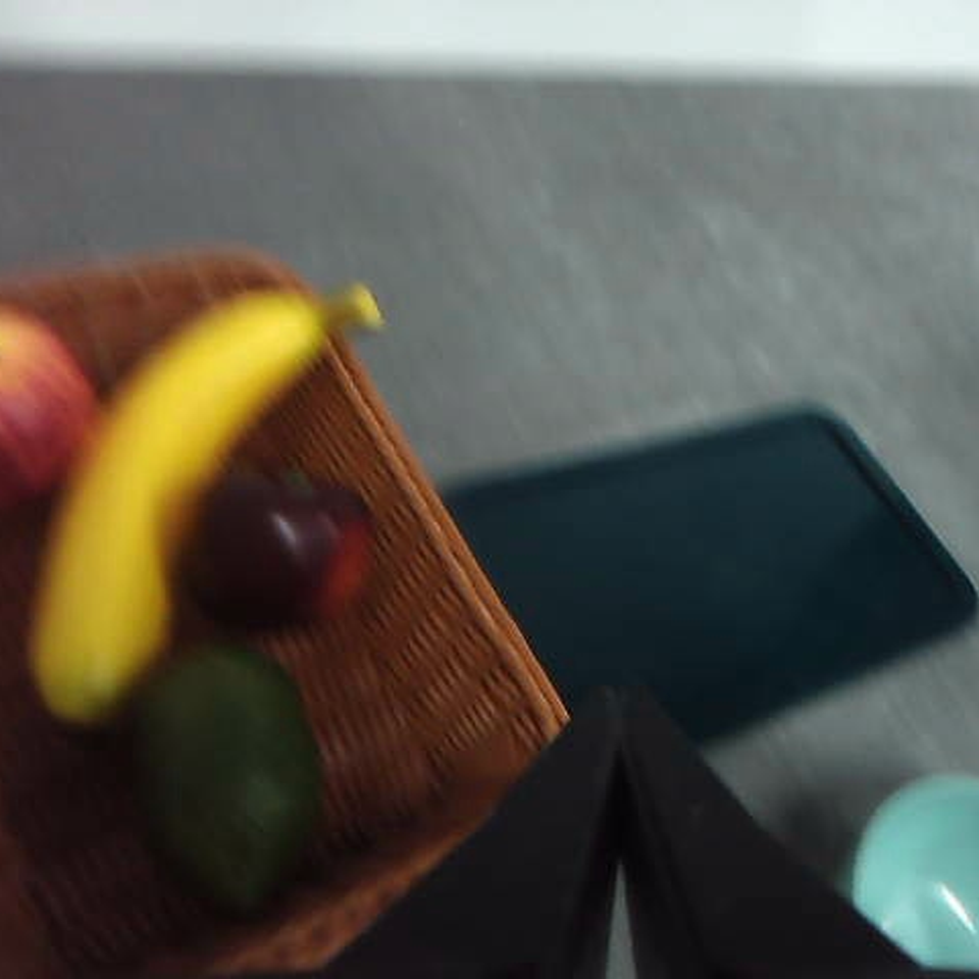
Is the fingertip distance to the red apple near (23, 396) shorter than 100 mm? Return JSON. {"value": false}
Is the wicker basket near (431, 702) less than 500 mm away from the gripper tips or not? Return JSON. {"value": true}
Tell me how much farther the gripper must advance to line up with the yellow curved banana near (172, 427). Use mm. Return JSON. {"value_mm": 240}
how far left-right is the yellow curved banana near (172, 427) relative to the hand
Use mm. Return JSON. Use signs: + is left. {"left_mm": 174}
